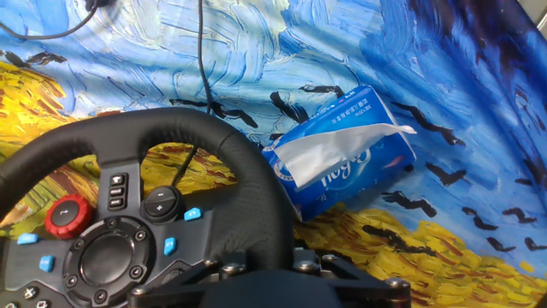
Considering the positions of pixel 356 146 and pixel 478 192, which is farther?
pixel 478 192

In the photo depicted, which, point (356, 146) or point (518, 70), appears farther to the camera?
point (518, 70)

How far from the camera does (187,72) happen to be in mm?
407

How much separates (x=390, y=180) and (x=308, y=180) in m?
0.12

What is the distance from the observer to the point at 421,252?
18.34 inches

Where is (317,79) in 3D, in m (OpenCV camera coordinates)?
(0.045, -0.076, 0.419)

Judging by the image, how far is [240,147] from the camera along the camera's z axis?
0.30 metres

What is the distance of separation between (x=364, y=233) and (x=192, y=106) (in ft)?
0.81

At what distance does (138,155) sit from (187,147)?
0.367 ft

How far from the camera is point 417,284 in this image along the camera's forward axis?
0.47 meters

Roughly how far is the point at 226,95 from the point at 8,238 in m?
0.23

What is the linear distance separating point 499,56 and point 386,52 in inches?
4.73

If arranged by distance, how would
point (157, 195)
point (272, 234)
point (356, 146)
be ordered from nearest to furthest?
point (272, 234) → point (157, 195) → point (356, 146)

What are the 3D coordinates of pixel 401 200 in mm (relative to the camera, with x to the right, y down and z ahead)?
(146, 59, 451)

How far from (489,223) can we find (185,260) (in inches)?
14.47

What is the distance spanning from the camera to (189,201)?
308mm

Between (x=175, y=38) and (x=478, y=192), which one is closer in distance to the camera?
(x=175, y=38)

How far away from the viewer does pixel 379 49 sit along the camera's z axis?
0.41 meters

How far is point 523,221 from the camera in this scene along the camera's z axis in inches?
18.13

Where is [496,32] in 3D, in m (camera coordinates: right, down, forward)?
(0.229, -0.122, 0.402)

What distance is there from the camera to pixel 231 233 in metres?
0.27

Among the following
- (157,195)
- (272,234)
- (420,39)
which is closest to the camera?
(272,234)

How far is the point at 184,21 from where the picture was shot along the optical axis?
403 millimetres
